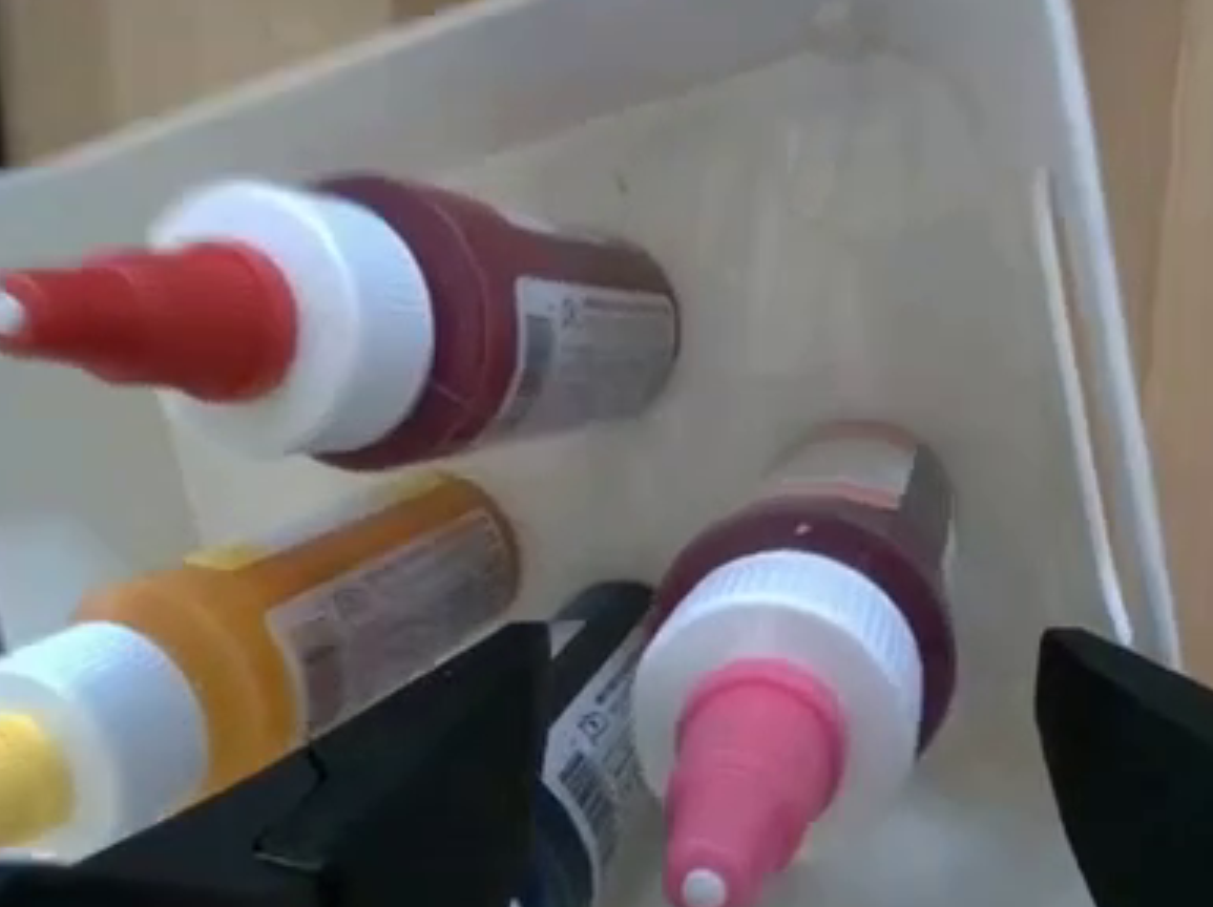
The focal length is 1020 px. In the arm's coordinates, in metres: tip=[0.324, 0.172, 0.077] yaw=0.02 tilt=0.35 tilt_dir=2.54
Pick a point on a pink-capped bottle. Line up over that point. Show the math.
Pink-capped bottle: pixel (779, 672)
Where the gripper would land: (790, 669)
Offset right in the picture ≈ 0.003 m
Offset up in the picture ≈ 0.007 m
Picture right, in the arm's axes = (cos(yaw), sin(yaw)) = (cos(0.02), sin(0.02)) = (1.000, 0.020)
Picture up, in the arm's axes = (-sin(yaw), cos(yaw)) = (-0.020, 1.000)
Move = offset right * picture right + offset up * picture up = 0.003 * (1.000, 0.020) + 0.007 * (-0.020, 1.000) = (0.003, 0.007) m
Target = tip + move = (0.324, 0.172) + (0.003, 0.007) = (0.327, 0.179) m
Distance to move = sqrt(0.003^2 + 0.007^2) = 0.008 m
Already lined up (within 0.02 m)? 0.008 < 0.02, so yes
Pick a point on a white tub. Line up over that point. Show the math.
White tub: pixel (943, 199)
Where the gripper would land: (790, 669)
Offset right in the picture ≈ 0.009 m
Offset up in the picture ≈ 0.059 m
Picture right, in the arm's axes = (cos(yaw), sin(yaw)) = (cos(0.02), sin(0.02)) = (1.000, 0.020)
Picture up, in the arm's axes = (-sin(yaw), cos(yaw)) = (-0.020, 1.000)
Move = offset right * picture right + offset up * picture up = 0.009 * (1.000, 0.020) + 0.059 * (-0.020, 1.000) = (0.008, 0.059) m
Target = tip + move = (0.324, 0.172) + (0.008, 0.059) = (0.332, 0.231) m
Distance to move = sqrt(0.008^2 + 0.059^2) = 0.060 m
Already lined up (within 0.02 m)? 0.060 >= 0.02, so no
